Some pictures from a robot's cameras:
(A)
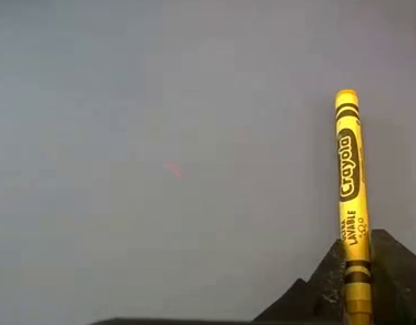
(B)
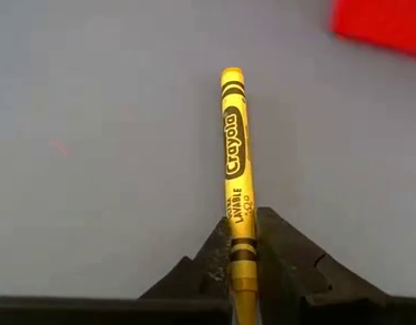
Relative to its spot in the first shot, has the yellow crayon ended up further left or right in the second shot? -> left
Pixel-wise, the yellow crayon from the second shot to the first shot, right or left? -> right
